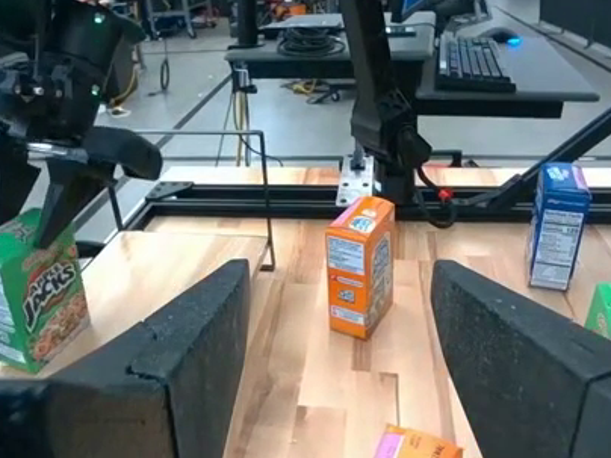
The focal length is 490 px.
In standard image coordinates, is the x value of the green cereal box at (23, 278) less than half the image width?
yes
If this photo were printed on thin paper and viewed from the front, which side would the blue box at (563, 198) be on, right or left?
right
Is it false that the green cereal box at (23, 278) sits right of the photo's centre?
yes
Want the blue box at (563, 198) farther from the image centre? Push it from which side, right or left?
left
